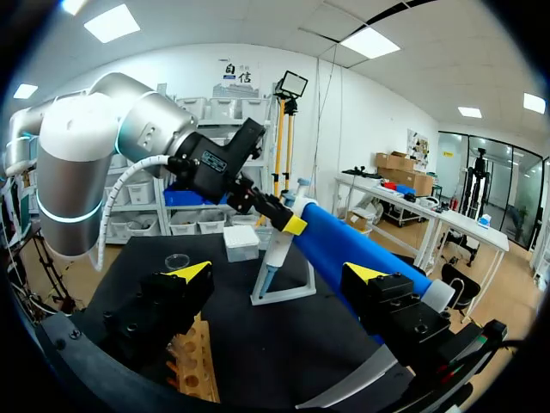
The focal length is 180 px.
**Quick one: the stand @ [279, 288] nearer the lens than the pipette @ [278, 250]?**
nope

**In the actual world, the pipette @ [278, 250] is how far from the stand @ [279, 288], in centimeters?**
about 22.5 cm

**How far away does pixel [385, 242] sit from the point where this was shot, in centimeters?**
about 213.9 cm

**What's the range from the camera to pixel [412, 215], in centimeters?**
about 263.9 cm

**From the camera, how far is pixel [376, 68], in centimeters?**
about 203.5 cm

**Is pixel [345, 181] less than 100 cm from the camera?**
nope

